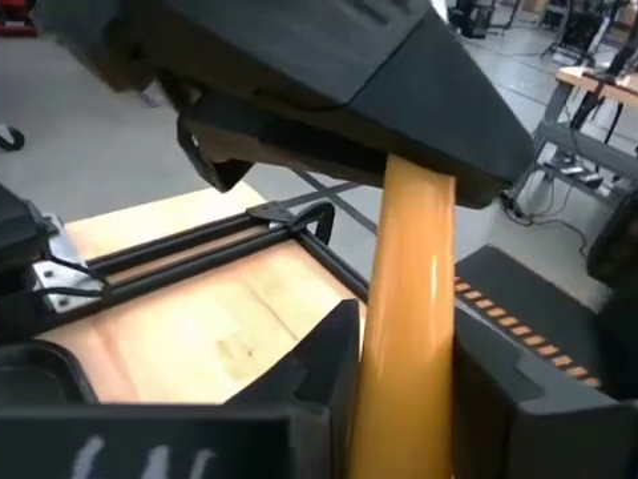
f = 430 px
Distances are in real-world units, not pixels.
Pixel (x=279, y=451) from pixel (x=73, y=87), distance? A rough figure will do.

About 137 inches.

Can you tell me whether pixel (x=279, y=451) or pixel (x=512, y=318) is closer to the camera?

Pixel (x=279, y=451).

Tell me the distance between the camera and pixel (x=400, y=79). A rough figure will do.

About 3 inches.

How far away from the viewer does pixel (x=73, y=87) sit? A rough figure will do.

About 116 inches.

camera to pixel (x=433, y=141) distance pls
A rough figure will do.

About 3 inches.

